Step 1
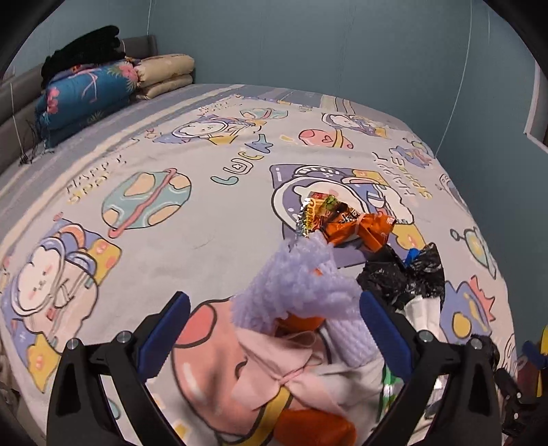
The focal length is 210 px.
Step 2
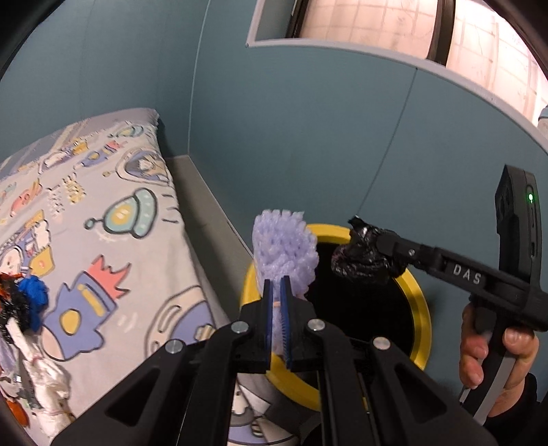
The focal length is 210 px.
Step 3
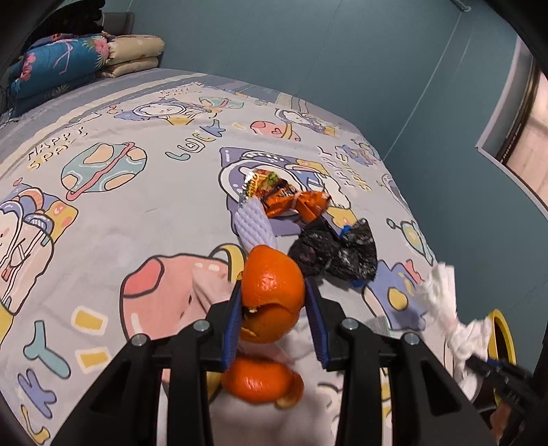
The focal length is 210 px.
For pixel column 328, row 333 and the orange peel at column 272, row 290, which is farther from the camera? Between pixel column 328, row 333 and the orange peel at column 272, row 290, the object deeper in the scene is the orange peel at column 272, row 290.
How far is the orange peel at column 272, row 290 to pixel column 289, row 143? Measured in 3D, the distance from the orange peel at column 272, row 290 to pixel column 289, row 143 is 52.0 centimetres.
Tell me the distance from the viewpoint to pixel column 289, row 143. The distance between the lens and pixel column 289, row 143 is 54.1 centimetres.
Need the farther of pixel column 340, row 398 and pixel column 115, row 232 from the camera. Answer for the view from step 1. Measured from the camera, the farther of pixel column 340, row 398 and pixel column 115, row 232 is pixel column 115, row 232.
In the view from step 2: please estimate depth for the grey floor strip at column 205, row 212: The scene depth at the grey floor strip at column 205, row 212 is 112.2 centimetres.
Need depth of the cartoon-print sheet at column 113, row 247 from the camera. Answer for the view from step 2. Along the camera's viewing axis, the cartoon-print sheet at column 113, row 247 is 28.6 centimetres out.
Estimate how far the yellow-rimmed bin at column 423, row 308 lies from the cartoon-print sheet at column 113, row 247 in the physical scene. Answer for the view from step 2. The 3D distance between the cartoon-print sheet at column 113, row 247 and the yellow-rimmed bin at column 423, row 308 comes to 51.4 centimetres.
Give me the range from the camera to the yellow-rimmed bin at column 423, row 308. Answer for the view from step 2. The yellow-rimmed bin at column 423, row 308 lies at roughly 24.6 centimetres from the camera.
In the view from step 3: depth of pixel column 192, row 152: Along the camera's viewing axis, pixel column 192, row 152 is 37.0 centimetres out.
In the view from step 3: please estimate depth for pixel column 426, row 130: The image puts pixel column 426, row 130 at a depth of 101.3 centimetres.
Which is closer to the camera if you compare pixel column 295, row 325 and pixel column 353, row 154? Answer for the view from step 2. The nearer to the camera, of pixel column 295, row 325 and pixel column 353, row 154, is pixel column 295, row 325.
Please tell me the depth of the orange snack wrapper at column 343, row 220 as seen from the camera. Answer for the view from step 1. From the lens, the orange snack wrapper at column 343, row 220 is about 26.0 centimetres away.
